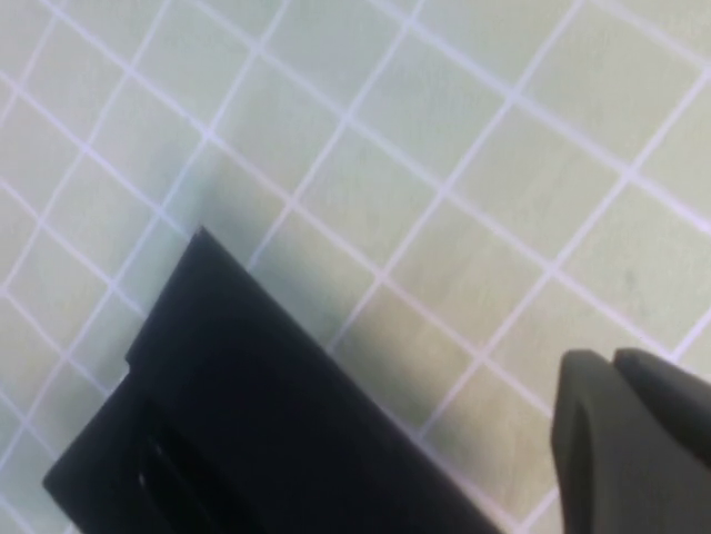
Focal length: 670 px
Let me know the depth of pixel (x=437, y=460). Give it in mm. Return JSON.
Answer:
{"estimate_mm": 256}
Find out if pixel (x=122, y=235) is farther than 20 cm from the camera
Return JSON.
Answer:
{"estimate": true}
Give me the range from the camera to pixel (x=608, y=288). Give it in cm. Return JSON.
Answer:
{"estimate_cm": 24}
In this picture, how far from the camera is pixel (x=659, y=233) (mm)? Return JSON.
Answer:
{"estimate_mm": 236}
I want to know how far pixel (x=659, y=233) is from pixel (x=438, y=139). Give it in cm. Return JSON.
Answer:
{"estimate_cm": 9}
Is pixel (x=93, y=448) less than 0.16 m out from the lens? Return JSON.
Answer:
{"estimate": false}
